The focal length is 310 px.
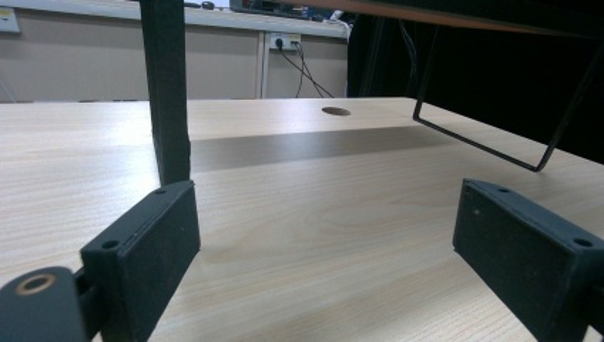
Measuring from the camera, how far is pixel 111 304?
0.063 m

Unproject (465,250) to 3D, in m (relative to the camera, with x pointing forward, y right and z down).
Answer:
(0.099, 0.053, 0.025)

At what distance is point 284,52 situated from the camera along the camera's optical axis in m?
1.388

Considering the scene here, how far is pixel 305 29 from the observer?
1.352 m

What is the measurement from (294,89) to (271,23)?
31.3 centimetres

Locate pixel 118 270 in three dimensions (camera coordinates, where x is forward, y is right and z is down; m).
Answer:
(0.061, -0.036, 0.020)

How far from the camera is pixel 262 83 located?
1.403 m

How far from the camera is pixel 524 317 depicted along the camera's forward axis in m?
0.075

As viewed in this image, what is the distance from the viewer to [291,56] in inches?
55.60

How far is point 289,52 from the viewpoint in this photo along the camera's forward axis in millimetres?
1395

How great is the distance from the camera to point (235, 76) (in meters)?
1.348

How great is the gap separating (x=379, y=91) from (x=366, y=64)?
128 mm

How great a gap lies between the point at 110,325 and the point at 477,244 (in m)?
0.097

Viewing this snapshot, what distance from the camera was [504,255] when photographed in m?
0.081

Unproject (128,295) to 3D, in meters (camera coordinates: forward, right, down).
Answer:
(0.062, -0.035, 0.025)
